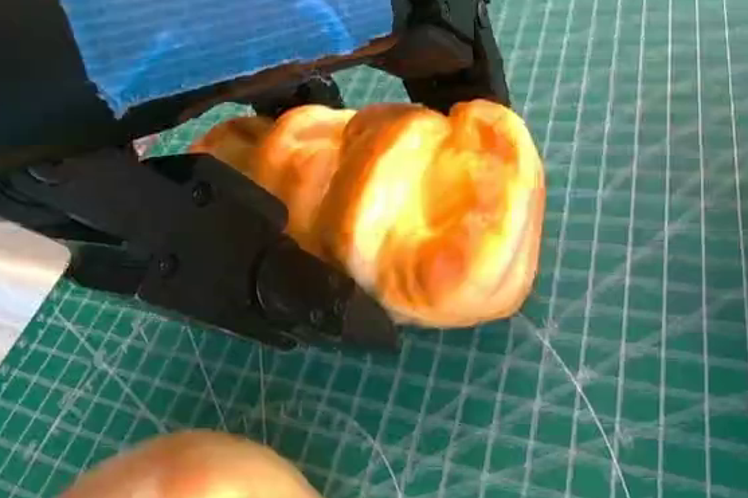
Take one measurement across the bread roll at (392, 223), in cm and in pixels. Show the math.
Actual span ≈ 5.1 cm
Edge pixels: (388, 104), (396, 320)
Span in the image = √((396 − 388)² + (320 − 104)²) = 216 px
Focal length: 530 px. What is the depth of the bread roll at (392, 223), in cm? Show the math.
Depth = focal length × actual span / span in the image = 530 × 5.1 / 216 = 12.5 cm
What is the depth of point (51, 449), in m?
0.164
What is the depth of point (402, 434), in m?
0.141
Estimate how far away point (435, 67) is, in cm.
12.4
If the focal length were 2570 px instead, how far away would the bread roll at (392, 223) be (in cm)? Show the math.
Depth = focal length × actual span / span in the image = 2570 × 5.1 / 216 = 60.7 cm
